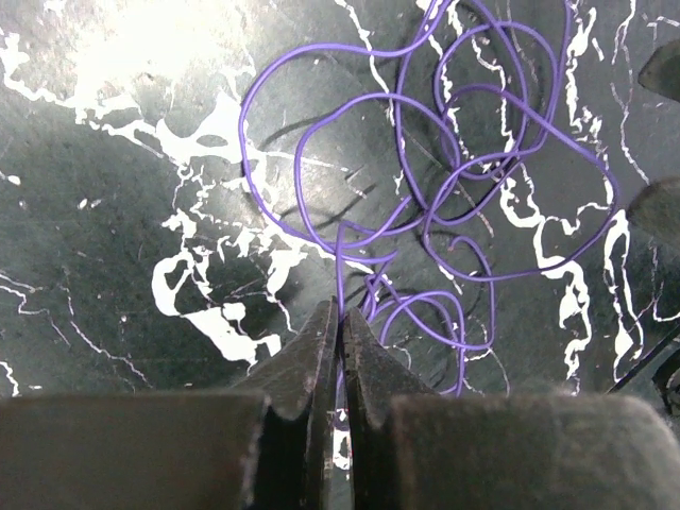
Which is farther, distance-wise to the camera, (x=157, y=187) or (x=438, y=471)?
(x=157, y=187)

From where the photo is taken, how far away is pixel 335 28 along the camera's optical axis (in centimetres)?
15.5

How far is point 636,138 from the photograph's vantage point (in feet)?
0.760

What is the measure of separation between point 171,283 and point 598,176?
0.672 feet

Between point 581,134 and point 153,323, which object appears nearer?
point 153,323

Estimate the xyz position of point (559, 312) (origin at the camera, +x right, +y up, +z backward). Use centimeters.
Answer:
(11.6, -3.1, -23.9)

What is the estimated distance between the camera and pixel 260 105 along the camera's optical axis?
0.152 metres

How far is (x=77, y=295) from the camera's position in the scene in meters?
0.143

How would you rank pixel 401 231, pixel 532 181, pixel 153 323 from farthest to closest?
pixel 532 181 → pixel 401 231 → pixel 153 323

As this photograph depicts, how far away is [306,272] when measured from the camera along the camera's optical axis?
0.173 meters

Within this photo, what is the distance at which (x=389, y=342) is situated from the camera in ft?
0.649

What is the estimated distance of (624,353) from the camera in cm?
27.4

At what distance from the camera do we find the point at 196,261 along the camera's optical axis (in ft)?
0.510

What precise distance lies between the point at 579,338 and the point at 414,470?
25.8 centimetres

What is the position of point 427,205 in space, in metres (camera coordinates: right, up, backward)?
(0.036, 0.020, -0.188)

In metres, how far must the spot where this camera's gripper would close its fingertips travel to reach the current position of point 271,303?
0.033

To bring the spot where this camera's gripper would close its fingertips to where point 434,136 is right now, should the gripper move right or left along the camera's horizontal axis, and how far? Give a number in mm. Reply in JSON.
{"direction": "right", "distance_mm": 38}

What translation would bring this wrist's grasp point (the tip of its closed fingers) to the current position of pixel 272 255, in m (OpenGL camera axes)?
(-0.024, 0.019, -0.017)

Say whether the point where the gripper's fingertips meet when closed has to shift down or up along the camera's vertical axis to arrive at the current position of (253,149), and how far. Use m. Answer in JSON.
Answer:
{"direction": "up", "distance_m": 0.054}

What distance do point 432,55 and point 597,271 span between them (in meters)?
0.152

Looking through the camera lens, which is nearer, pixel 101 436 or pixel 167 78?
pixel 101 436

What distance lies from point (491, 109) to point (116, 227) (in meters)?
0.150

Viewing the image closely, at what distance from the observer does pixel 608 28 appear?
20.6 cm

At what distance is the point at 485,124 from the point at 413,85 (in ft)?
0.126

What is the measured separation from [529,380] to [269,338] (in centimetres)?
15.0

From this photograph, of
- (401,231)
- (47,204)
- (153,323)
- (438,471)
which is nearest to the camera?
(438,471)

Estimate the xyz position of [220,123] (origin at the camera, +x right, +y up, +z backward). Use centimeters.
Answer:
(-3.8, 4.2, -14.8)
